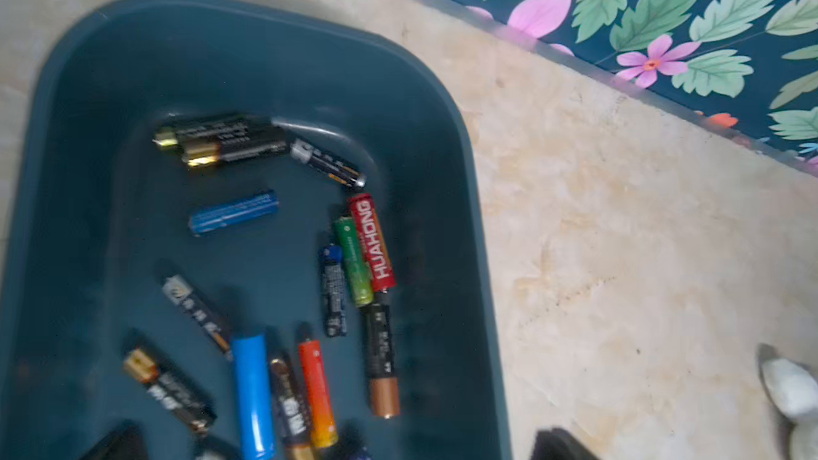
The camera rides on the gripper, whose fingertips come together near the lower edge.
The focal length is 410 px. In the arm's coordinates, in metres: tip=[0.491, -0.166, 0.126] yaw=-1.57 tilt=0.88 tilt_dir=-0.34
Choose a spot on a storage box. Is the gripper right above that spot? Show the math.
Storage box: pixel (61, 176)
Where the gripper would land: (270, 411)
Gap right in the image ≈ -0.085 m
Gap up in the image ≈ 0.077 m
Image right, in the arm's axes = (cos(yaw), sin(yaw)) = (cos(-1.57), sin(-1.57)) = (0.001, -1.000)
Image up, in the arm's axes = (-sin(yaw), cos(yaw)) = (1.000, 0.001)
Move = gap right × image right + gap up × image up = -0.085 × (0.001, -1.000) + 0.077 × (1.000, 0.001) = (0.077, 0.085) m
New position = tip + move = (0.491, -0.166) + (0.077, 0.085) = (0.568, -0.081) m
Length of the move = √(0.077² + 0.085²) = 0.115 m
Lined up (within 0.02 m)? 0.115 ≥ 0.02, so no
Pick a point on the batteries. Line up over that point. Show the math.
Batteries: pixel (253, 396)
Where the gripper would land: (270, 411)
Gap right in the image ≈ -0.008 m
Gap up in the image ≈ 0.006 m
Image right, in the arm's axes = (cos(yaw), sin(yaw)) = (cos(-1.57), sin(-1.57)) = (0.001, -1.000)
Image up, in the arm's axes = (-sin(yaw), cos(yaw)) = (1.000, 0.001)
Move = gap right × image right + gap up × image up = -0.008 × (0.001, -1.000) + 0.006 × (1.000, 0.001) = (0.006, 0.008) m
New position = tip + move = (0.491, -0.166) + (0.006, 0.008) = (0.497, -0.158) m
Length of the move = √(0.006² + 0.008²) = 0.010 m
Lined up to begin with (within 0.02 m)? 0.010 < 0.02, so yes
